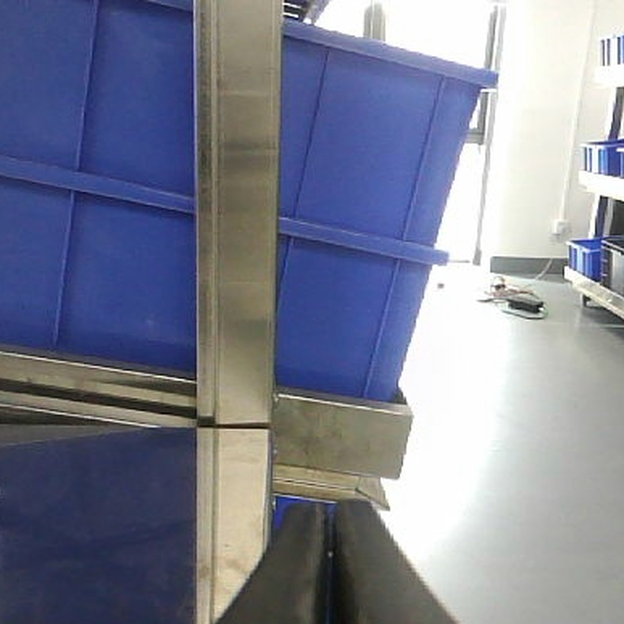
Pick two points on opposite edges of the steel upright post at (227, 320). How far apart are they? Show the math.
Physical size ≈ 6.3 cm
Edge pixels: (197, 320), (274, 320)
Size in the image = 274 − 197 = 77 px
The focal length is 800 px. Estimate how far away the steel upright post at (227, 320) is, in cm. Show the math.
Distance from the camera = focal length × physical size ÷ size in the image = 800 × 6.3 ÷ 77 = 65.5 cm
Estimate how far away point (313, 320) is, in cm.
75.6
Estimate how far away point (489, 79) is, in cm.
68.8
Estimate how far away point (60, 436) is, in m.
0.627
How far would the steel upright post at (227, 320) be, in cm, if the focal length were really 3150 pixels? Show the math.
Distance from the camera = focal length × physical size ÷ size in the image = 3150 × 6.3 ÷ 77 = 257.7 cm
